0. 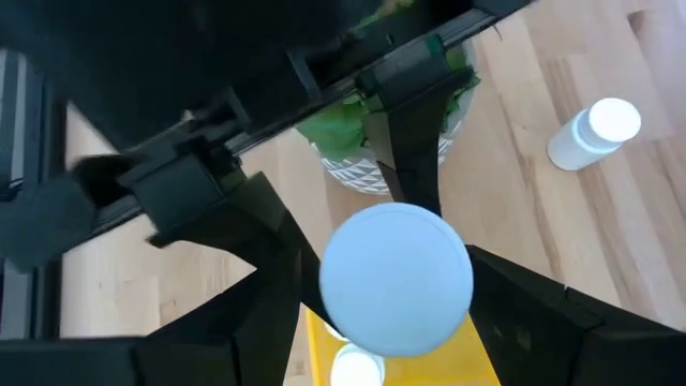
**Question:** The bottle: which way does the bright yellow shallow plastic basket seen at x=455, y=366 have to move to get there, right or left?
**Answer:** right

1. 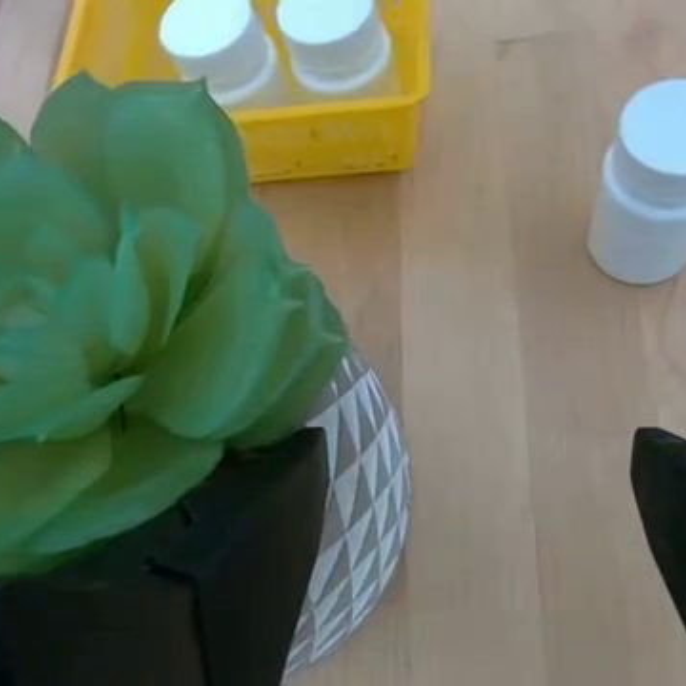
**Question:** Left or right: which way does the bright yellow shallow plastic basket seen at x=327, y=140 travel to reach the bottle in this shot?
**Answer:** right

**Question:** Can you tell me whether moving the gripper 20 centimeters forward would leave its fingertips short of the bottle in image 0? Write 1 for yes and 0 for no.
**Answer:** 0

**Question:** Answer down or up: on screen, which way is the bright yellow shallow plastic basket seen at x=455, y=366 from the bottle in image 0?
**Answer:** down

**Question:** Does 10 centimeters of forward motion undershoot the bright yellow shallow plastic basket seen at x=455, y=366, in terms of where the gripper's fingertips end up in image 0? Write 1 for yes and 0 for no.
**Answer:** 1

